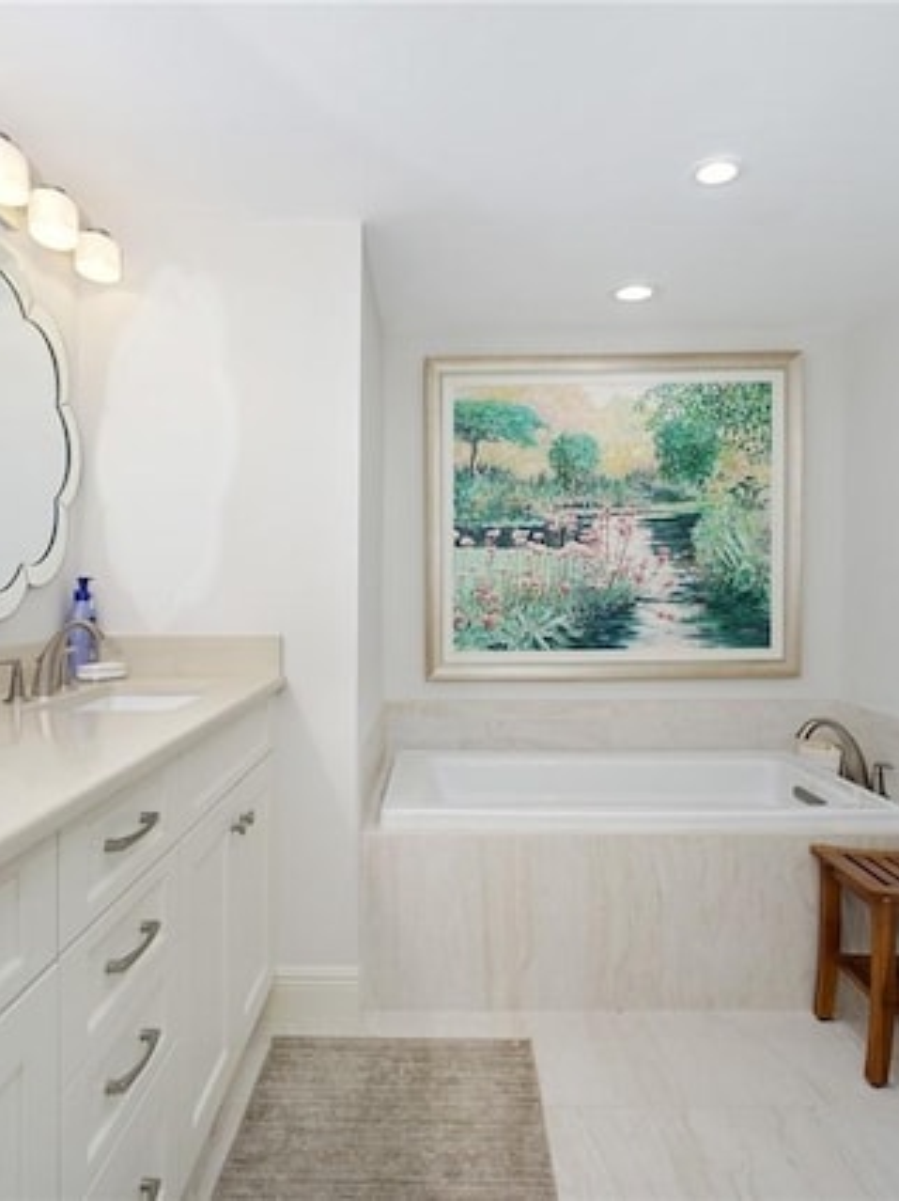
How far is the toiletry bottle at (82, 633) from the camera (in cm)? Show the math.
Opposite edges: (79, 576), (78, 678)
Real size ≈ 28.3 cm
Size in pixels = √((79 - 78)² + (678 - 576)²) = 102 px
Focal length ≈ 760 px
Depth = focal length · real size / size in pixels = 760 · 28.3 / 102 = 210.9 cm
